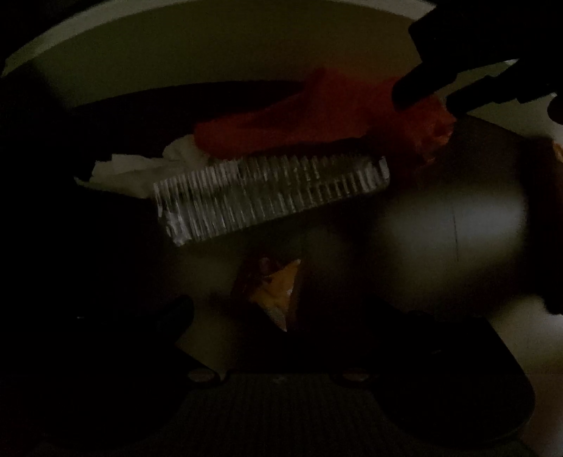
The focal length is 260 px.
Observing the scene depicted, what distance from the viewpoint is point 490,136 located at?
21.0 cm

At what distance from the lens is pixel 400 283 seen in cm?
18.2

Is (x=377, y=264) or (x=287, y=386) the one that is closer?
(x=287, y=386)

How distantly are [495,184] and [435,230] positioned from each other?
0.107 metres

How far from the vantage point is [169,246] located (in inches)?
6.82

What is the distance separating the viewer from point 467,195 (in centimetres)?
19.6

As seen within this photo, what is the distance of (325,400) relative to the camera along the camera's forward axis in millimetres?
54

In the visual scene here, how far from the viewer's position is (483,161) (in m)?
0.204

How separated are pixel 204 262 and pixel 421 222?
0.548 ft

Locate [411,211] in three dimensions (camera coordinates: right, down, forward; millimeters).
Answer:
(102, -19, 190)

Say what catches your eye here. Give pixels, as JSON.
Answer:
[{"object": "red plastic bag", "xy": [316, 119]}, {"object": "white round bin", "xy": [105, 46]}, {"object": "wrapper", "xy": [277, 285]}]

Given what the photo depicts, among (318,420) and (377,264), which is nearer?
(318,420)

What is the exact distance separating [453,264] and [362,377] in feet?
0.575

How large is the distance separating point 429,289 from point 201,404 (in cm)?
19.0

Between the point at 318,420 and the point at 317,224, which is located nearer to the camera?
the point at 318,420

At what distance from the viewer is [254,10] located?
0.401ft

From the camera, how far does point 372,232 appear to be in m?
0.185

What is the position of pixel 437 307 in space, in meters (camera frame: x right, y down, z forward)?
(0.127, 0.059, 0.183)
